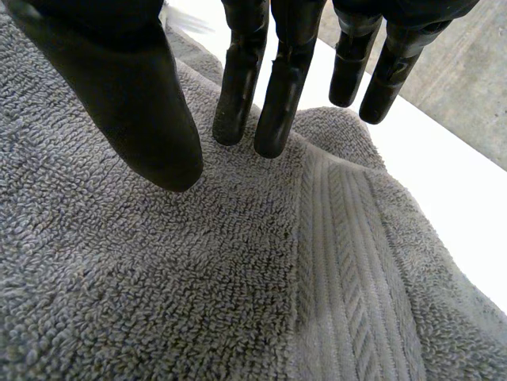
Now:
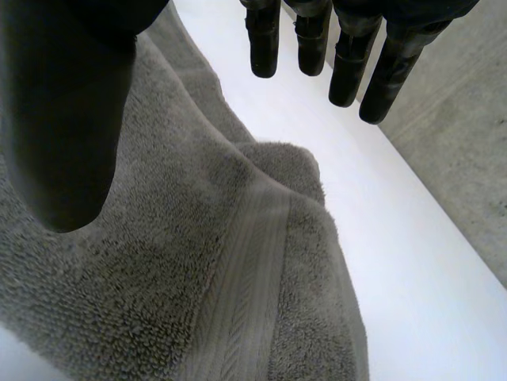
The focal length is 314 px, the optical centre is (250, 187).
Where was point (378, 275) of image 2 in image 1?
[459, 256]
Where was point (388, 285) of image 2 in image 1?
[475, 265]
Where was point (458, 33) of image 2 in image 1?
out of view
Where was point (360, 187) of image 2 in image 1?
[403, 159]
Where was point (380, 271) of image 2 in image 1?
[459, 250]
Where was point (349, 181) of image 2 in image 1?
[389, 155]
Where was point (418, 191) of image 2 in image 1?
[466, 153]
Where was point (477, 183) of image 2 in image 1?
out of view
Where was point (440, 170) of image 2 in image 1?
[485, 123]
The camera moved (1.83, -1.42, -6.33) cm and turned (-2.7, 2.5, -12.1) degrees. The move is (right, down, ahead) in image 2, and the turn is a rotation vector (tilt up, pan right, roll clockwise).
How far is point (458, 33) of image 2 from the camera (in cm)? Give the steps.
Same point in image 1: out of view, so can't triangulate
Estimated depth ≈ 53.9 cm
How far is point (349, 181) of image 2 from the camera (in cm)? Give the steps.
Same point in image 1: (389, 155)
Lens distortion: small
Corrected for the turn = (389, 155) rotated by (2.7, -2.5, 12.1) degrees = (379, 169)
Shift in x = 379 − 349 = 30 px
Pixels from centre = 379 − 250 = 129 px
Depth = (focal length × move right − pixels from centre × move ahead) ÷ shift = (314 × 1.83 − 129 × (-6.33)) ÷ 30 = (574.62 − (-816.57)) ÷ 30 = 1391.19 ÷ 30 = 46.4 cm
